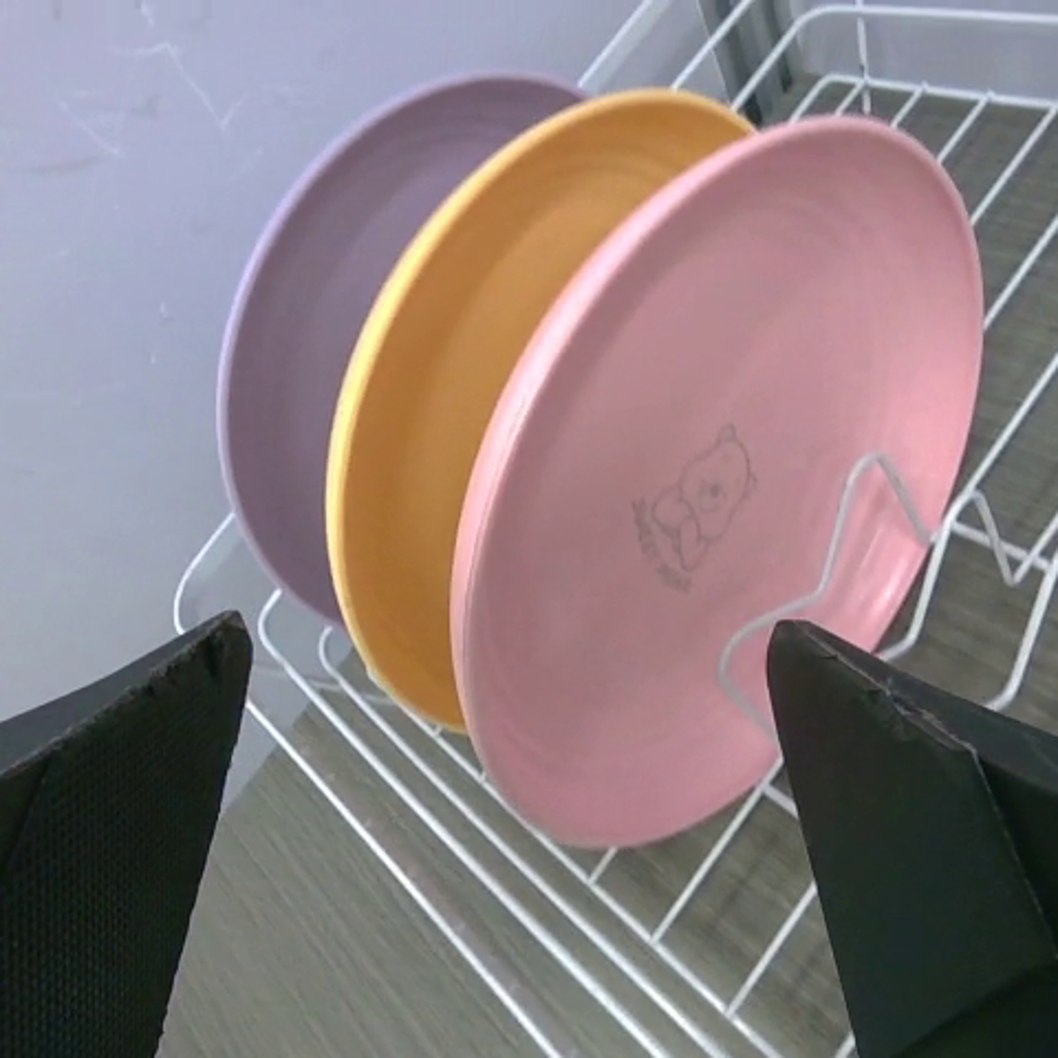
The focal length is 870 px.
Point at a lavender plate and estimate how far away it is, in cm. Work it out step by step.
Position in the image: (327, 252)
Endpoints: (247, 541), (462, 77)
Size in the image = √((462 − 247)² + (541 − 77)²) = 511 px
True size ≈ 14.8 cm
Distance from the camera = focal length × true size ÷ size in the image = 870 × 14.8 ÷ 511 = 25.2 cm
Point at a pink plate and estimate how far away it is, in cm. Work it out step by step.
Position in the image: (772, 325)
Endpoints: (495, 784), (923, 150)
Size in the image = √((923 − 495)² + (784 − 150)²) = 765 px
True size ≈ 18.8 cm
Distance from the camera = focal length × true size ÷ size in the image = 870 × 18.8 ÷ 765 = 21.4 cm
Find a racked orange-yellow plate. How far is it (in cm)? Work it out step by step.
Position in the image: (463, 298)
Endpoints: (355, 645), (622, 93)
Size in the image = √((622 − 355)² + (645 − 93)²) = 613 px
True size ≈ 15.7 cm
Distance from the camera = focal length × true size ÷ size in the image = 870 × 15.7 ÷ 613 = 22.3 cm
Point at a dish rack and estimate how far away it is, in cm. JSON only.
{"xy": [679, 946], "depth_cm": 29.4}
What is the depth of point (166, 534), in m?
0.35
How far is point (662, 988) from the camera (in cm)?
29.0
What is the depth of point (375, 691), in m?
0.40
